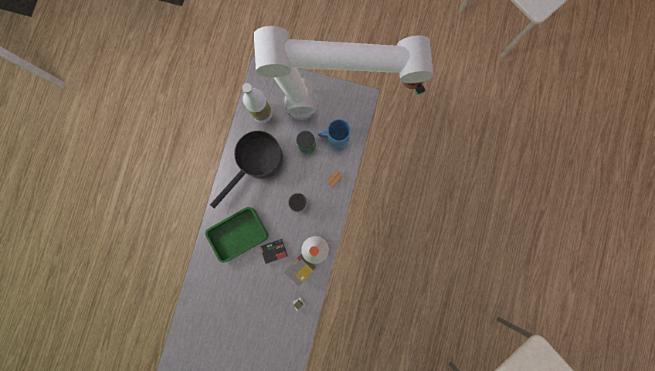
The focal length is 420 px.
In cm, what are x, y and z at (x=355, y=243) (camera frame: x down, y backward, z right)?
(34.5, -249.7, 16.7)

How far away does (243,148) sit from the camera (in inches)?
64.41

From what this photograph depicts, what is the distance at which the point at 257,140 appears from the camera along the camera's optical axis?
5.380 ft

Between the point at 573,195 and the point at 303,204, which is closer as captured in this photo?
the point at 303,204

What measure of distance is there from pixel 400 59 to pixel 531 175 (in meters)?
1.69

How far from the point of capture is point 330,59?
1.17 metres

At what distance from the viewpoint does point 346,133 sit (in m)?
1.64

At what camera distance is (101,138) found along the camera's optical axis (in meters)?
2.59

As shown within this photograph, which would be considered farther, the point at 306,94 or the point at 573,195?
the point at 573,195

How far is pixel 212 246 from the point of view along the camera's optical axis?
1.55 metres

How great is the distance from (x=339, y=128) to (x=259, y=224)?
0.48m

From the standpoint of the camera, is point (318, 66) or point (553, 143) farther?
point (553, 143)

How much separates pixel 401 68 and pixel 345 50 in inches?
6.86

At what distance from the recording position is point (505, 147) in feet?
8.36

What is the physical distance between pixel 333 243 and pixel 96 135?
1828 mm

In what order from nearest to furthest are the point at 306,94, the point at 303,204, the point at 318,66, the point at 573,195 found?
the point at 318,66 < the point at 306,94 < the point at 303,204 < the point at 573,195

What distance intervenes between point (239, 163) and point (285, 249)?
36.6 centimetres

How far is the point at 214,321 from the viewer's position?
61.88 inches

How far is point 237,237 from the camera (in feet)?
5.25

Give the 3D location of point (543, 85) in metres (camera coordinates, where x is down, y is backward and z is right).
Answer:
(-0.612, -2.585, 1.322)

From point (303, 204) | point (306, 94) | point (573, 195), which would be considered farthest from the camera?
point (573, 195)

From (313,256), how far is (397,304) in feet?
4.30

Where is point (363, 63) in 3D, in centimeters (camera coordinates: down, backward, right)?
(-34.4, -119.5, 10.2)
